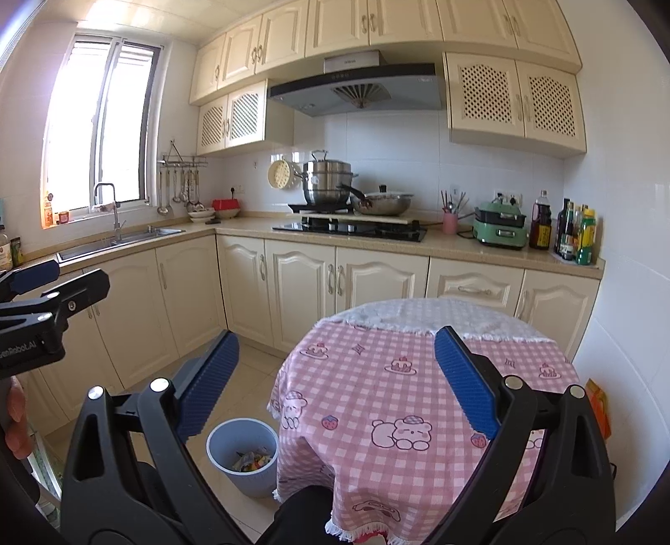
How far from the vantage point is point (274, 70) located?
4.133 feet

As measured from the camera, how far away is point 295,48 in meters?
1.133

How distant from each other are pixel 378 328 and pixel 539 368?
1.188 ft

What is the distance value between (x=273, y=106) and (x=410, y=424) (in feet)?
6.004

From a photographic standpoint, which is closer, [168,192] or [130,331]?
[130,331]

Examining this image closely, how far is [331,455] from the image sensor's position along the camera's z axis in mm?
247

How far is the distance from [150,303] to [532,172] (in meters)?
2.263

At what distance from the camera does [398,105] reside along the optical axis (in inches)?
52.78

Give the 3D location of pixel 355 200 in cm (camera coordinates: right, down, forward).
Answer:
(9.5, -29.1, 126.8)

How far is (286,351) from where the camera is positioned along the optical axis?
1.454 meters

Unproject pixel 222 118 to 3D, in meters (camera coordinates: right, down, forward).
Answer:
(-0.864, -1.059, 1.613)

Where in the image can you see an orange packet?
(596, 403)

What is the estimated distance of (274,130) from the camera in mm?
1560

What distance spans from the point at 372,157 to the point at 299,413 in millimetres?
1535

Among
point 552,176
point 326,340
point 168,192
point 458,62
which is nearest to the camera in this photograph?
point 326,340

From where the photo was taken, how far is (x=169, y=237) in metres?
1.170

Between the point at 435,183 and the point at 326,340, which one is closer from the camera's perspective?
the point at 326,340

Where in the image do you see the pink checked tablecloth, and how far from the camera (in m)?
(398, 390), 0.358 m

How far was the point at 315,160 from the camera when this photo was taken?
1.351 m

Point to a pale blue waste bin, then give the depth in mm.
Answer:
(243,457), 685 mm
